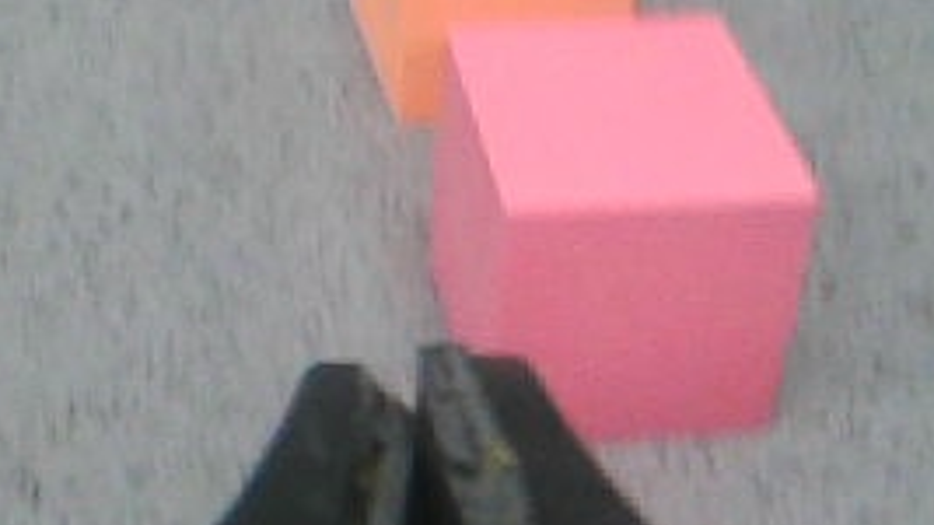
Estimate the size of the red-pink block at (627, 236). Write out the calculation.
True span ≈ 8.5 cm
Edges: (627, 19), (627, 435)
Apparent span = 435 - 19 = 416 px
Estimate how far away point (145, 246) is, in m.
0.388
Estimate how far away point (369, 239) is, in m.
0.395
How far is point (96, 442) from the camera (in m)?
0.338
